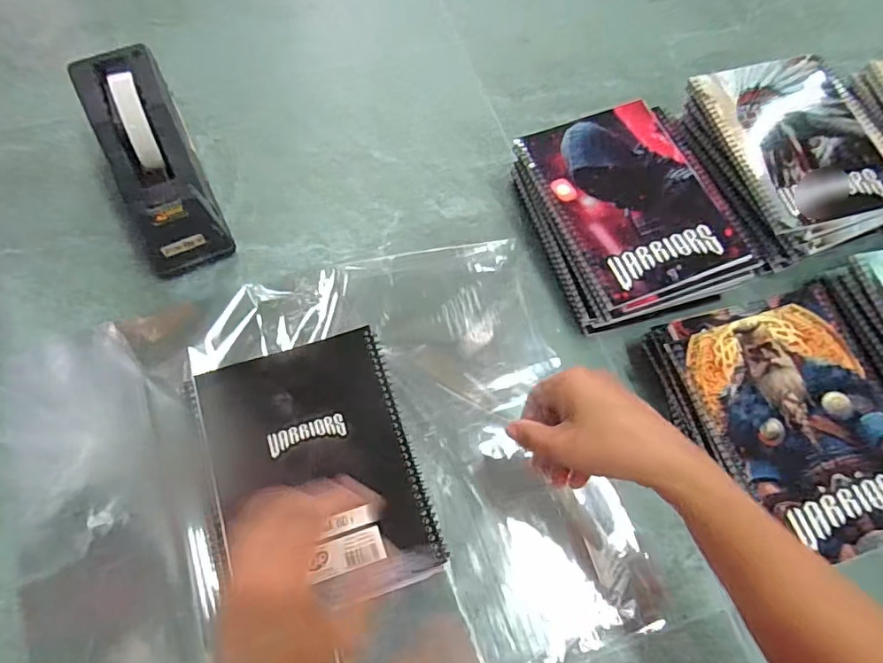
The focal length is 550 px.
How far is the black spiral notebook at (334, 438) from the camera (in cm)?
41.7
